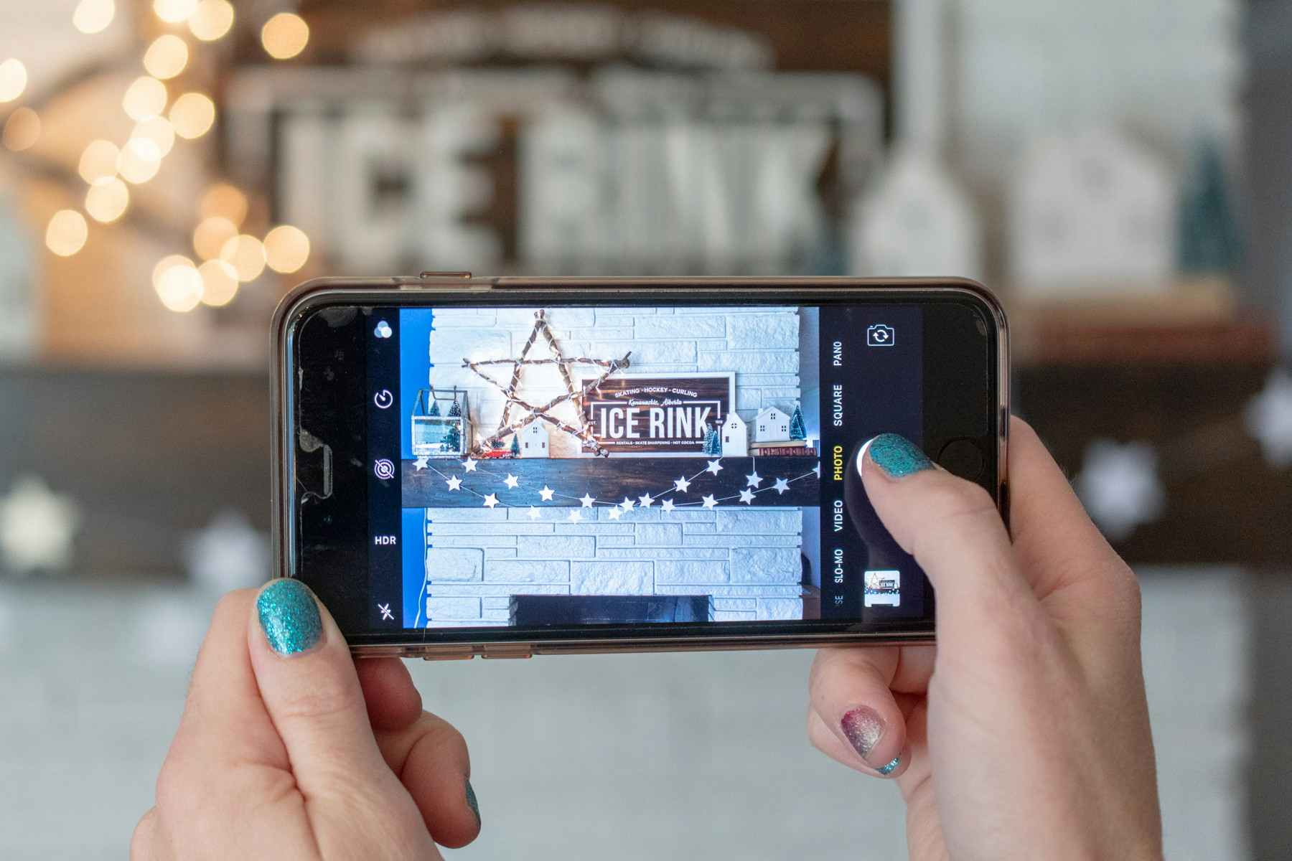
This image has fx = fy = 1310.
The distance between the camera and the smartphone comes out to 10.1 in.
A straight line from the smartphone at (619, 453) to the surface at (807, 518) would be 1.5 in long.
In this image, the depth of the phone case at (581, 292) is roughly 10.0 in.
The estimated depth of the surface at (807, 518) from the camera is 10.2 in.
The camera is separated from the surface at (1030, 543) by 9.7 in.
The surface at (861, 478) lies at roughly 10.1 in from the camera.
